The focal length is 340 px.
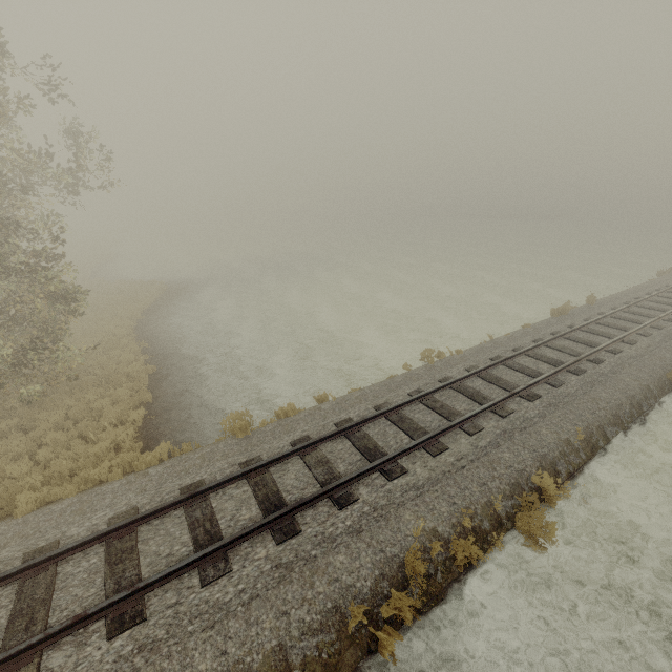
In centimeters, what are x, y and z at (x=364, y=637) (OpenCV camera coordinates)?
(48, 500, 557)

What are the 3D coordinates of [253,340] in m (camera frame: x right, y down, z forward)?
(-4.35, 0.25, 17.75)

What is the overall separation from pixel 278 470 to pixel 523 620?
5576 millimetres

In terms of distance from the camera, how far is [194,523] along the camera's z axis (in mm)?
6945

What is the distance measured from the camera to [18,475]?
891 centimetres

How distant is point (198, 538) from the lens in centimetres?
664

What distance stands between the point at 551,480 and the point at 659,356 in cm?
969

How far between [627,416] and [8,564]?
1591 cm

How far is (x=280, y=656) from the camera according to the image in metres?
5.15

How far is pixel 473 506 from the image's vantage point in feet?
24.1

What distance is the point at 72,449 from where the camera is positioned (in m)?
9.93

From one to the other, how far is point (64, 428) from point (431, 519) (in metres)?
11.8

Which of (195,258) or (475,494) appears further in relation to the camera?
(195,258)

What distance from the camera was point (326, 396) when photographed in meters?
11.9

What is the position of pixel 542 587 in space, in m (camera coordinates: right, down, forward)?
(4.06, 4.94, 6.61)

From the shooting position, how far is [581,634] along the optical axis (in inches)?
232

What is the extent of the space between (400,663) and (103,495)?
23.6ft

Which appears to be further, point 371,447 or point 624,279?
point 624,279

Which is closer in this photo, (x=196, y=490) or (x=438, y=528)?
(x=438, y=528)

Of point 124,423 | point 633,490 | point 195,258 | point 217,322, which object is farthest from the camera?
point 195,258

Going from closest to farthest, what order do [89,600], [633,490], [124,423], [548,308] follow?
[89,600]
[633,490]
[124,423]
[548,308]
